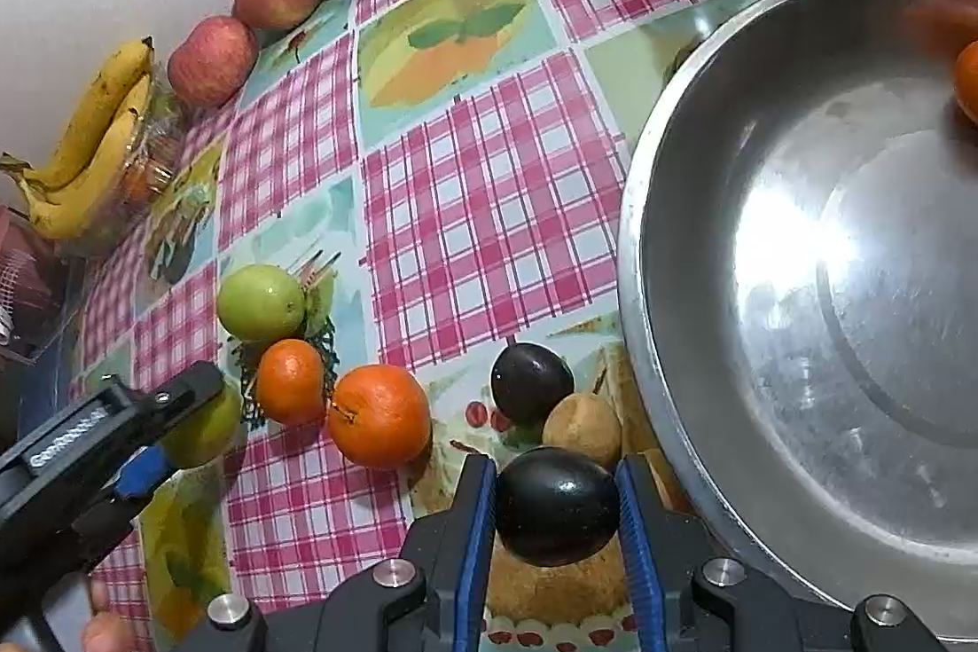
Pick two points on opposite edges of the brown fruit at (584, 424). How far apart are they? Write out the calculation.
True span ≈ 2.3 cm
Opposite edges: (551, 412), (620, 438)
Span in pixels = √((620 - 551)² + (438 - 412)²) = 74 px
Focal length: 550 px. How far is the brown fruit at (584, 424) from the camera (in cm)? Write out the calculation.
Distance from the camera = focal length · true span / span in pixels = 550 · 2.3 / 74 = 17.1 cm
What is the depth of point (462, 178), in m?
0.23
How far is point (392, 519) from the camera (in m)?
0.20
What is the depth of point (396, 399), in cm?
18.6
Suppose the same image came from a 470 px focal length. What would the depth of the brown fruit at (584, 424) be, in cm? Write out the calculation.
Distance from the camera = focal length · true span / span in pixels = 470 · 2.3 / 74 = 14.6 cm
